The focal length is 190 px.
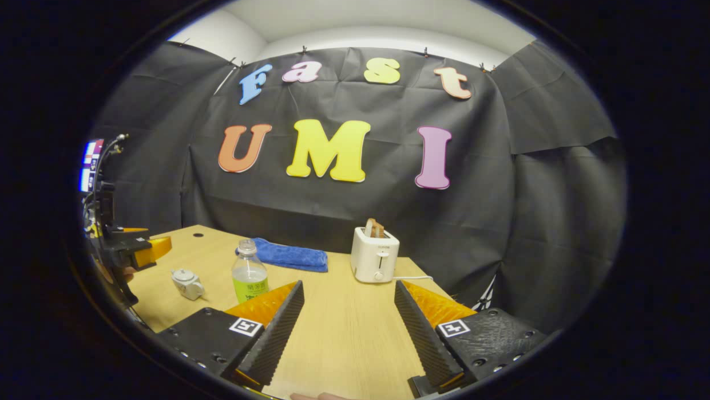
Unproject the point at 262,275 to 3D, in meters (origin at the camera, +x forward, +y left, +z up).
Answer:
(0.245, 0.148, -0.138)

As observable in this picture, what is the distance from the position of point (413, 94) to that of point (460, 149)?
15.82 inches

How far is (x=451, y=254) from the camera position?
680mm

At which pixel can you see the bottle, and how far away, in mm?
[249,275], 230 mm

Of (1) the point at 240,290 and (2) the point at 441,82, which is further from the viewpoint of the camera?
(2) the point at 441,82

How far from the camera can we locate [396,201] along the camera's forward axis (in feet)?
2.426

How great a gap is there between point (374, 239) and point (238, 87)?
55.90 inches

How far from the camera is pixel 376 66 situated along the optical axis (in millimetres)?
814

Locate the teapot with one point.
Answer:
[186, 283]

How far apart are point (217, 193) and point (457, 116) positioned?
1.349 m

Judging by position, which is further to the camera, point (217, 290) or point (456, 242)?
point (456, 242)

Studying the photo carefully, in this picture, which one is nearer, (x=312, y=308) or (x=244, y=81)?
(x=312, y=308)

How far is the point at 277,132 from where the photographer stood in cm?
82.5

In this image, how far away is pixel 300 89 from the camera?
0.828m

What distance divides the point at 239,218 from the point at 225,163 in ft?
1.218

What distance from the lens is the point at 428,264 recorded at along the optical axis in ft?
2.345

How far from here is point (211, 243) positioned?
0.604m

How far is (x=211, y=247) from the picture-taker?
1.827 ft

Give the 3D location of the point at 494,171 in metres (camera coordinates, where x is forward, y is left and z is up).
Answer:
(0.645, -0.634, 0.150)
